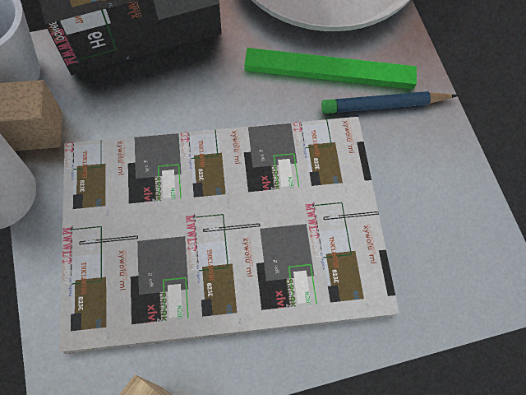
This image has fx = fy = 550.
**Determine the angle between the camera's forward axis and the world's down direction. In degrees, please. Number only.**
23

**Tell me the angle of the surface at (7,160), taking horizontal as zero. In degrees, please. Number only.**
89

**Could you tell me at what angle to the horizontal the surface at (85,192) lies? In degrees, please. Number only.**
0

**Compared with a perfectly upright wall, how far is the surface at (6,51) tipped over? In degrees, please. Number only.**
9

